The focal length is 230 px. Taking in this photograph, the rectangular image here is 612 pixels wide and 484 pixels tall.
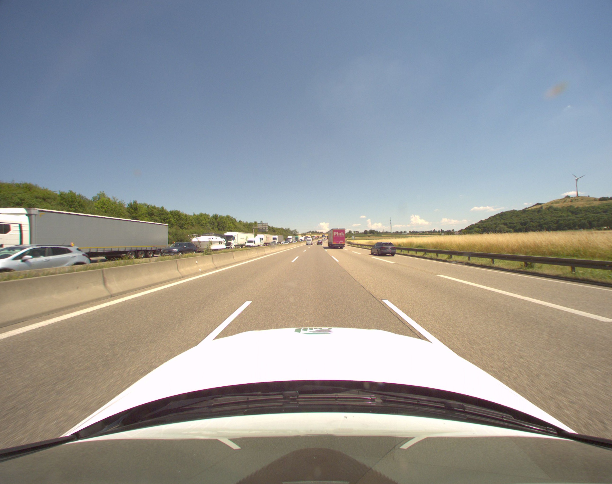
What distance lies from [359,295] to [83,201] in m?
55.2

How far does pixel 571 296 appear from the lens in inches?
246

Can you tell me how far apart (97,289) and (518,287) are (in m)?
12.7

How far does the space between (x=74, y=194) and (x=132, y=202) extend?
16.1 m

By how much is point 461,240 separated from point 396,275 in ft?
47.1

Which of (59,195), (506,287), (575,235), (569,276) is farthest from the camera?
(59,195)

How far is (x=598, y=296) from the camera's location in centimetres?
612

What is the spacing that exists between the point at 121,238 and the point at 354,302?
25487 mm

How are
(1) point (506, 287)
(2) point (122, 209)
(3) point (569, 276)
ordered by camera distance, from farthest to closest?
(2) point (122, 209) → (3) point (569, 276) → (1) point (506, 287)

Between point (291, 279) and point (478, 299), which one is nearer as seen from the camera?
point (478, 299)

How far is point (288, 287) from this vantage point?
7676 millimetres

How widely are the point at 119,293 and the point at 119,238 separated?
19567 mm

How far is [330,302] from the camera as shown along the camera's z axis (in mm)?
5733

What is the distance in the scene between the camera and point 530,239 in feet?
48.5

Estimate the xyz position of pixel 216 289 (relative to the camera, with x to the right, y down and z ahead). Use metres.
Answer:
(-3.08, 1.58, 7.54)

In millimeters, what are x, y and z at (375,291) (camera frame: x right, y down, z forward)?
(1996, 1519, 6984)

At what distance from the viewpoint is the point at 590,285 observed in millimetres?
7705

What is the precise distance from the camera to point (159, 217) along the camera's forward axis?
6214cm

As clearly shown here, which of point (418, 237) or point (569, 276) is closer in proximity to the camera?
point (569, 276)

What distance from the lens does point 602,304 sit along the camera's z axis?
17.9 ft

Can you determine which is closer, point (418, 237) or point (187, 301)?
point (187, 301)

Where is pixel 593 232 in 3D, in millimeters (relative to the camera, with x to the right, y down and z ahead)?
(16810, -467, 13586)

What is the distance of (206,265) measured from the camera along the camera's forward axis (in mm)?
12590
